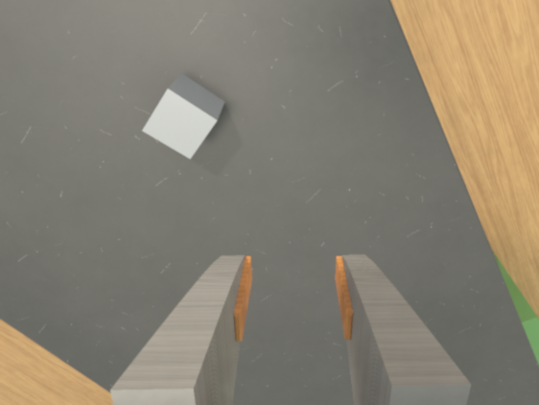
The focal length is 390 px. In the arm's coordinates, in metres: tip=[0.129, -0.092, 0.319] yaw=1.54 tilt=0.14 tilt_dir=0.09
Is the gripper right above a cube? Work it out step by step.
Cube: pixel (184, 116)
Going straight down, the gripper lands at: (289, 58)
Offset right in the image ≈ -0.076 m
Offset up in the image ≈ -0.033 m
Image right, in the arm's axes = (cos(yaw), sin(yaw)) = (cos(1.54), sin(1.54)) = (0.031, 1.000)
Image up, in the arm's axes = (-sin(yaw), cos(yaw)) = (-1.000, 0.031)
Move = offset right × image right + offset up × image up = -0.076 × (0.031, 1.000) + (-0.033) × (-1.000, 0.031) = (0.031, -0.077) m
Goal = tip + move = (0.129, -0.092) + (0.031, -0.077) = (0.160, -0.169) m
Length of the move = √(0.031² + (-0.077)²) = 0.083 m
Lined up (within 0.02 m)? 0.083 ≥ 0.02, so no
